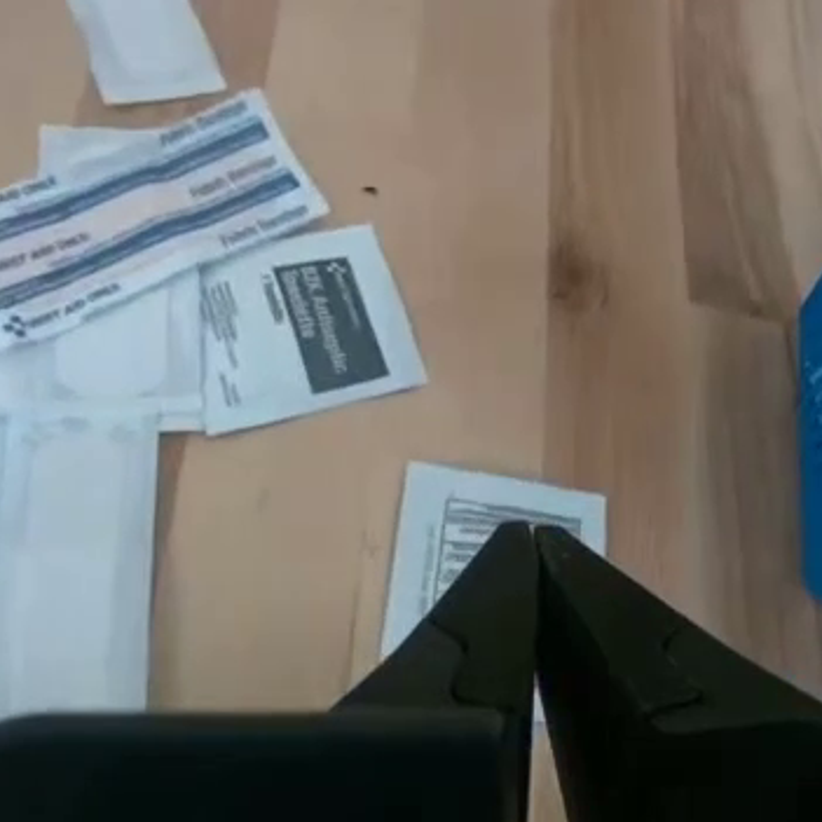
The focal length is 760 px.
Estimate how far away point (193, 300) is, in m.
0.192
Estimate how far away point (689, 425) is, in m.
0.212
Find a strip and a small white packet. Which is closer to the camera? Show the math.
Strip: pixel (71, 242), depth ≈ 18.9 cm
Small white packet: pixel (155, 62), depth ≈ 21.6 cm
Comparison: 18.9 < 21.6
Answer: strip
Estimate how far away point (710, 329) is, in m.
0.226
